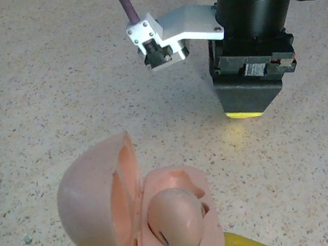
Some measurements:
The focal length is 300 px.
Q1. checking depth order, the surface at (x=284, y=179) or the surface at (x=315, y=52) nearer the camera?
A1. surface at (x=284, y=179)

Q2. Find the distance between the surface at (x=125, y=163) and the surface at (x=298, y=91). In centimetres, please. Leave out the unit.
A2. 32.8

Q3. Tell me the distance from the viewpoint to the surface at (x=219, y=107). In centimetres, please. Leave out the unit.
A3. 33.6

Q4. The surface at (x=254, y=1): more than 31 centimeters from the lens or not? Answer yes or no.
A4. no

